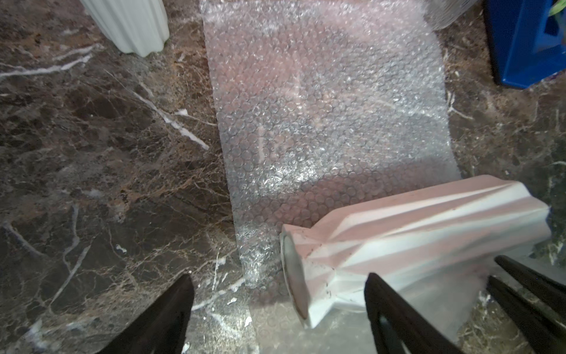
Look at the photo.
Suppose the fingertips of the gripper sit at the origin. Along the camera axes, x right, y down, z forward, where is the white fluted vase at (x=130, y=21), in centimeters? [-11.9, -16.4, 6.4]
